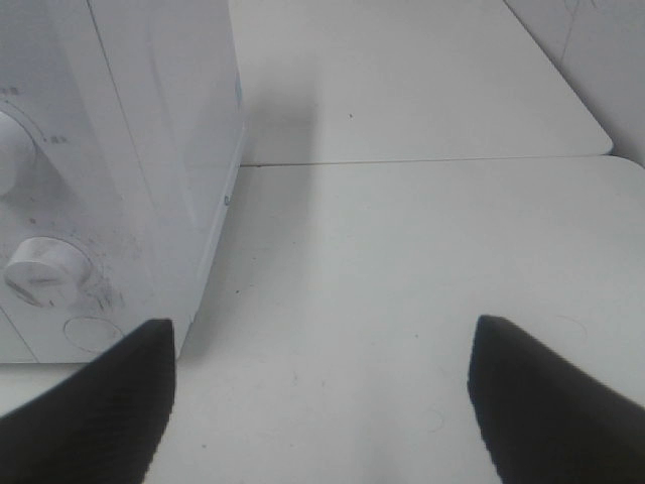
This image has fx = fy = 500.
Question: Estimate depth: the white microwave seen at (122, 120). Tell me briefly.
Answer: Looks like 24 cm.

Question: need to line up on the white microwave seen at (122, 120), how much each way
Tell me briefly.
Answer: Approximately 9 cm left and 3 cm up.

